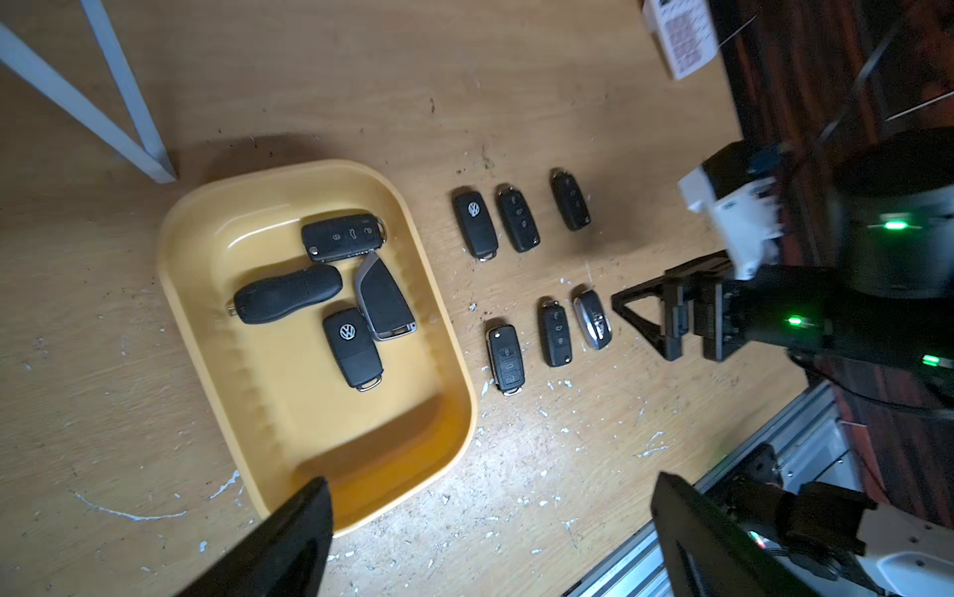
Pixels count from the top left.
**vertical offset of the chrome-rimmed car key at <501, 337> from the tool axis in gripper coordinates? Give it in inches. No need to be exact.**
4in down

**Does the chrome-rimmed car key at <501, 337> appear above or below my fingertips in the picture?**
above

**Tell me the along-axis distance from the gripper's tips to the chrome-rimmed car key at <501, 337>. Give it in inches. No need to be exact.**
9in

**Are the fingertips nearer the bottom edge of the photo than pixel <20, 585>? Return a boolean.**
false

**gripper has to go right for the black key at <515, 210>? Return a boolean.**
true

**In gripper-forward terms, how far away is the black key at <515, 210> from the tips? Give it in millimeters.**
315mm

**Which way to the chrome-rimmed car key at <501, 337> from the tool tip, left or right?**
right

